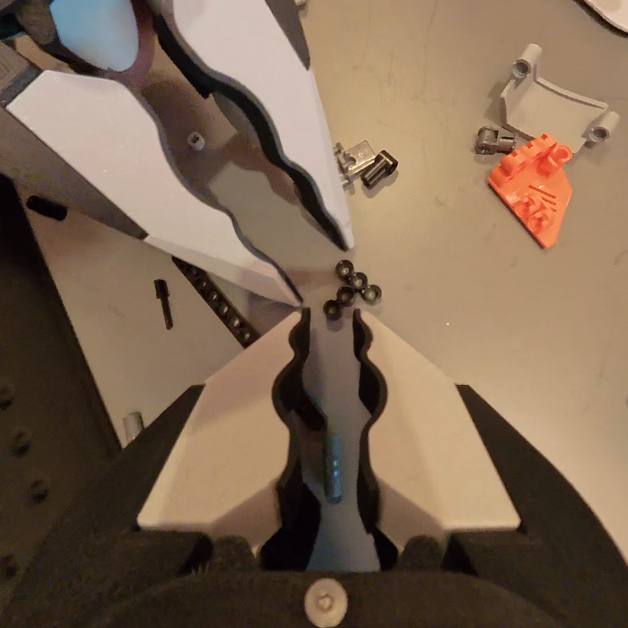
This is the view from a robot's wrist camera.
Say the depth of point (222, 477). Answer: 6.9 centimeters
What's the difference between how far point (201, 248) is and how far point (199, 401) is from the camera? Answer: 3.9 centimeters
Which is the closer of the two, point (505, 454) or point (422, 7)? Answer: point (505, 454)
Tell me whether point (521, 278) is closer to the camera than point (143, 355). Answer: yes
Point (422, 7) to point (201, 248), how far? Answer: 16.0 centimeters
